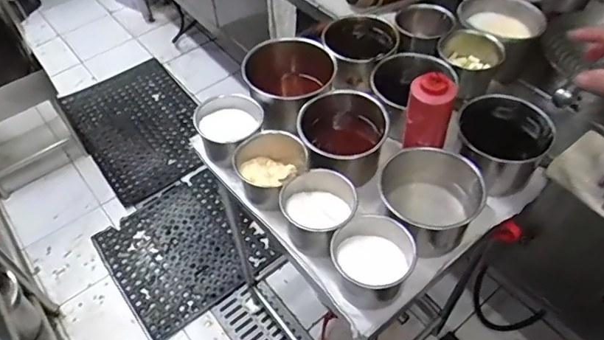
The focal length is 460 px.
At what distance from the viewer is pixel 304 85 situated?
0.974 metres

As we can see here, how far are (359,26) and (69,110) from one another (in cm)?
173.3

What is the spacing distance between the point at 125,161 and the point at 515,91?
1.603 meters

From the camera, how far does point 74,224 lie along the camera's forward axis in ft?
5.942

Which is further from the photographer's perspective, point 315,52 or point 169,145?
point 169,145

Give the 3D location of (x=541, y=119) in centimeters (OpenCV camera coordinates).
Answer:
(40.0, -8.5, 77.3)

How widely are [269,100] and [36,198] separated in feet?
4.907

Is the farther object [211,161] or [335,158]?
[211,161]

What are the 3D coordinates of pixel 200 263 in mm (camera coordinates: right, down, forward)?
(-370, 340, 1684)

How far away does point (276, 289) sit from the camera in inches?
62.82

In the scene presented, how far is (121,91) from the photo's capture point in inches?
93.20

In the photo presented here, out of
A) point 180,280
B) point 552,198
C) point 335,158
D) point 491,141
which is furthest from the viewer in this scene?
point 180,280

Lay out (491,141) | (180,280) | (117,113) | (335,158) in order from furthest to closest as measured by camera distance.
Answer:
(117,113) → (180,280) → (491,141) → (335,158)

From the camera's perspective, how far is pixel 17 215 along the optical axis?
1.841m

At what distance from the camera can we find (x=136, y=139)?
2120 mm

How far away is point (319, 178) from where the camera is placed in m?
0.754

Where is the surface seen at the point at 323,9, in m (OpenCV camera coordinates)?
(0.055, -0.410, 1.183)

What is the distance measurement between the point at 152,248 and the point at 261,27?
93.2 cm

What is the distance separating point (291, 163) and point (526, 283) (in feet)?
2.137

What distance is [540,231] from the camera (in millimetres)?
1008

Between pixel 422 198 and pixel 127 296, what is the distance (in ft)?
3.959

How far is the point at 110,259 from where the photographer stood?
66.78 inches

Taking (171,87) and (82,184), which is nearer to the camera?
(82,184)
